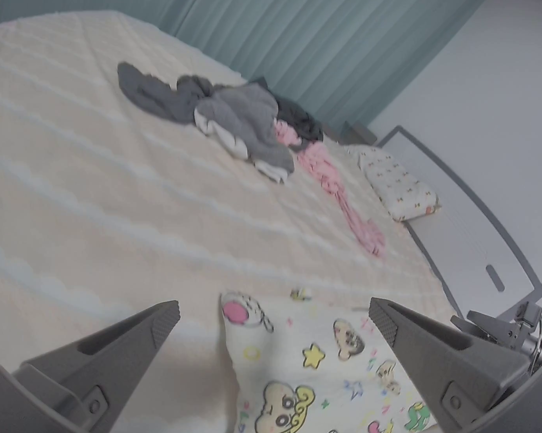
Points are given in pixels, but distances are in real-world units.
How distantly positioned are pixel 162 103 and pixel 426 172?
57.06 inches

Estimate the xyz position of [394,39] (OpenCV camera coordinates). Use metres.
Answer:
(0.951, -1.344, 1.062)

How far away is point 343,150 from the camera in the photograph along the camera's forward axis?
127.5 cm

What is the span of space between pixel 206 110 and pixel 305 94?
1.35 m

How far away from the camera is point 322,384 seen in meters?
0.13

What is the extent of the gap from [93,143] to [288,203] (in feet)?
1.03

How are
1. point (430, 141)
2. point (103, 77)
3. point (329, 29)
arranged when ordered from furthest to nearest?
1. point (430, 141)
2. point (329, 29)
3. point (103, 77)

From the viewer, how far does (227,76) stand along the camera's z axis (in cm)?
75.0

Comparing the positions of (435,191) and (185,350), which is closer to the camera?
(185,350)

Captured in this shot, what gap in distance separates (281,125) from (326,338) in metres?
0.52

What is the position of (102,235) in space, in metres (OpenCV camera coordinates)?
(-0.145, 0.018, 0.145)

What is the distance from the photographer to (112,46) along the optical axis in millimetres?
329

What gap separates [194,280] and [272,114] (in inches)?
13.72

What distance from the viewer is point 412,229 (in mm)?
1082

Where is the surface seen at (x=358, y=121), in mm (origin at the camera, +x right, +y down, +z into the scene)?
(798, -858, 1653)

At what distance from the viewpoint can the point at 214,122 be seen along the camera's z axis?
333 mm

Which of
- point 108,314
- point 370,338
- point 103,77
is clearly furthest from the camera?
point 103,77

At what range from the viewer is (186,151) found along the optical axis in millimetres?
284

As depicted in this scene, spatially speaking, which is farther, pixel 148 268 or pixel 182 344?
pixel 148 268

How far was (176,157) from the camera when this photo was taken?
262 millimetres

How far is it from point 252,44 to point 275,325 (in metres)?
1.50

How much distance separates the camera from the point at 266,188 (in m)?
0.35

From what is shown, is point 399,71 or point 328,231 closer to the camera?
point 328,231
